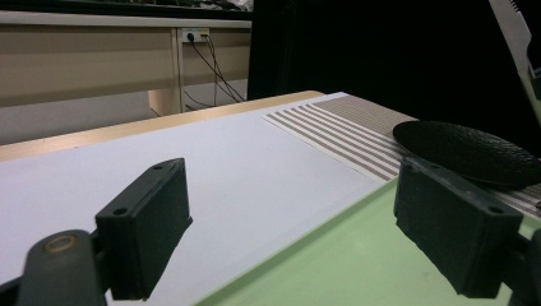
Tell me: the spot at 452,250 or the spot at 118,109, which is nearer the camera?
spot at 452,250
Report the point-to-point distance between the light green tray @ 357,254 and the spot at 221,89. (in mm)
1977
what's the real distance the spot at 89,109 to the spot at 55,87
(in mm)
881
